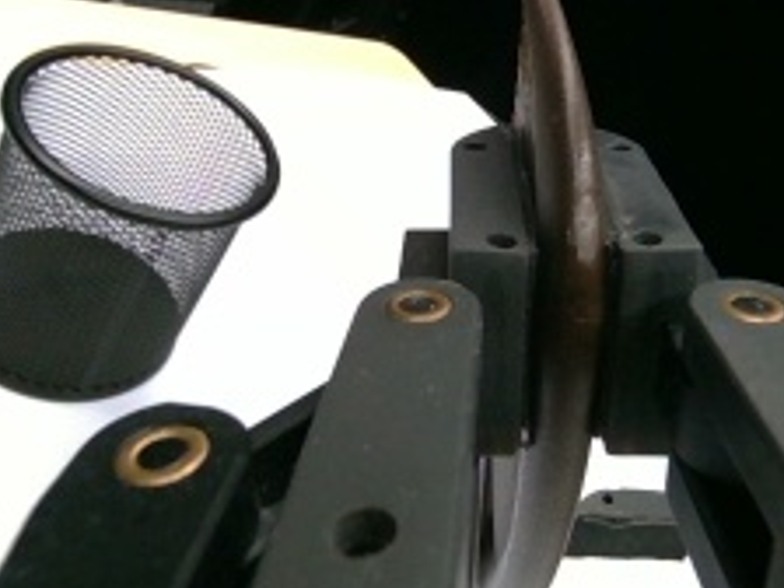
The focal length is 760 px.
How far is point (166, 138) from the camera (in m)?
0.29
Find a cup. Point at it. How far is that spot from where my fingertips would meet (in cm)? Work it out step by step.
Where the fingertips would meet: at (556, 205), depth ≈ 11.2 cm
Cup: at (138, 159), depth ≈ 29.3 cm
Forward = object depth - fingertip depth = 29.3 - 11.2 = 18.1 cm
Right of the fingertips ≈ -14.6 cm
Down from the fingertips ≈ -1.5 cm
Distance = √(forward² + right² + down²) = √(18.1² + (-14.6)² + (-1.5)²) = 23.3 cm
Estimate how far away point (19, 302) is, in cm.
24.7
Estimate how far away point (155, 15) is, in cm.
53.9
